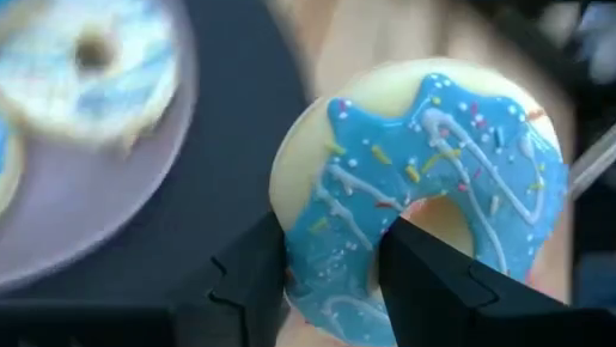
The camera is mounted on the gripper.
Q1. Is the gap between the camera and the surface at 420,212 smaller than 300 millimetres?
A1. yes

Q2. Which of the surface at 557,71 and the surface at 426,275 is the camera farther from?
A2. the surface at 557,71

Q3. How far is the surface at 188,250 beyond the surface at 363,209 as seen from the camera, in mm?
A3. 124 millimetres

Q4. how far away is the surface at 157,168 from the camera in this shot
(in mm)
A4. 200 millimetres

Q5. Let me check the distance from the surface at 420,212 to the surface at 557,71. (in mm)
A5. 508 millimetres

